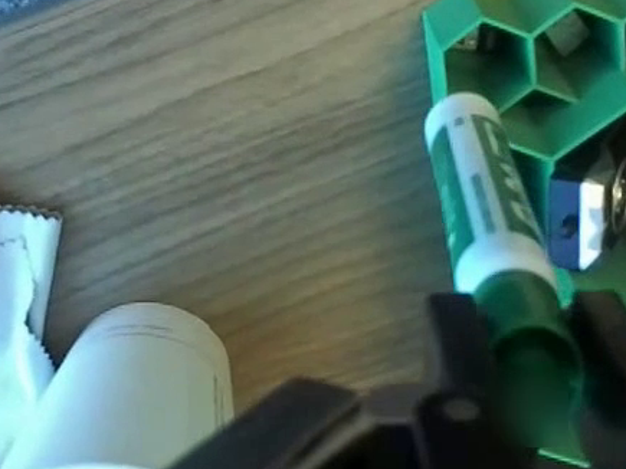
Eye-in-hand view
The spot at (20,169) is less than 63 cm from camera, true?
=> Yes.
Can you tell me which is farther away, the spot at (269,150) or the pen at (494,193)? Answer in a sentence.
=> Of the spot at (269,150) and the pen at (494,193), the more remote from the camera is the spot at (269,150).
Need depth of the spot at (233,338) from the camera. Give it in cm. Answer in a sentence.
=> The estimated depth of the spot at (233,338) from the camera is 38.2 cm.
What's the distance to the spot at (118,213) from the camera position (cm)? Answer in a sentence.
=> From the lens, the spot at (118,213) is about 36.0 cm away.
what is distance of the spot at (507,436) to the camera
Give it in cm. Answer in a sentence.
=> Along the camera's viewing axis, the spot at (507,436) is 11.9 cm out.
Tell me the distance between the camera and the spot at (363,440). Give it in cm. Answer in a sentence.
=> From the viewpoint of this photo, the spot at (363,440) is 11.8 cm away.
Estimate the distance from the camera to the spot at (341,448). Give it in cm. Answer in a sentence.
=> Measured from the camera, the spot at (341,448) is 11.5 cm away.
